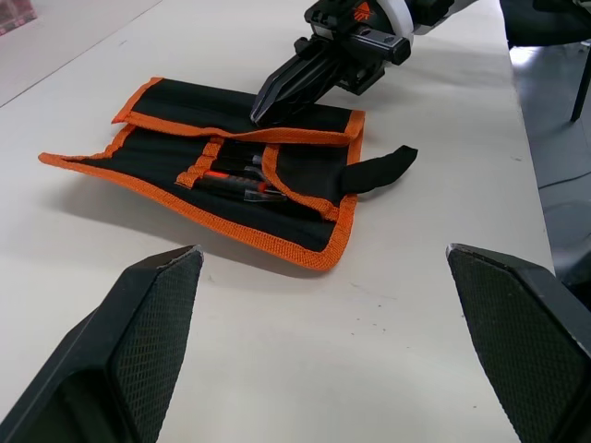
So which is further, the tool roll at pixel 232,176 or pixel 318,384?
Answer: The tool roll at pixel 232,176.
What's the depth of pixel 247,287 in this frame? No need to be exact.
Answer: 18 cm.
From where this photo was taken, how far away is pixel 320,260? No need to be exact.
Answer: 18 cm.
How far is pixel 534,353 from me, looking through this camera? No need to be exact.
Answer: 7 cm.
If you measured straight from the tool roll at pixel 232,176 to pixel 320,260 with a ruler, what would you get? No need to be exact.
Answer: 8 cm.
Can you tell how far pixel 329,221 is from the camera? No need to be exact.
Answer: 20 cm.
